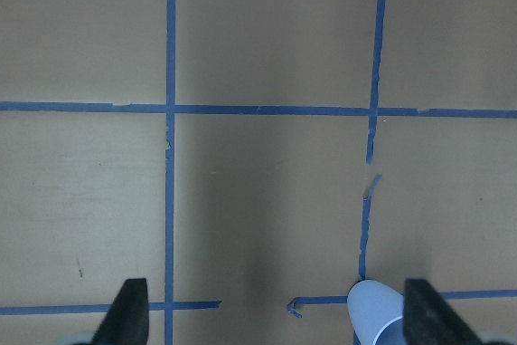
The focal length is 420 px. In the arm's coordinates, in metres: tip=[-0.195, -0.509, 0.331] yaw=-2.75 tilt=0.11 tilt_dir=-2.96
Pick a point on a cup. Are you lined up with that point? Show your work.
Cup: pixel (375, 304)
Spot straight below the gripper: (221, 151)
Gap right in the image ≈ 0.165 m
Gap up in the image ≈ -0.169 m
Image right, in the arm's axes = (cos(yaw), sin(yaw)) = (cos(-2.75), sin(-2.75)) = (-0.924, -0.382)
Image up, in the arm's axes = (-sin(yaw), cos(yaw)) = (0.382, -0.924)
Move = gap right × image right + gap up × image up = 0.165 × (-0.924, -0.382) + (-0.169) × (0.382, -0.924) = (-0.217, 0.093) m
Goal = tip + move = (-0.195, -0.509) + (-0.217, 0.093) = (-0.412, -0.416) m
Length of the move = √((-0.217)² + 0.093²) = 0.236 m
Lined up (within 0.02 m)? 0.236 ≥ 0.02, so no
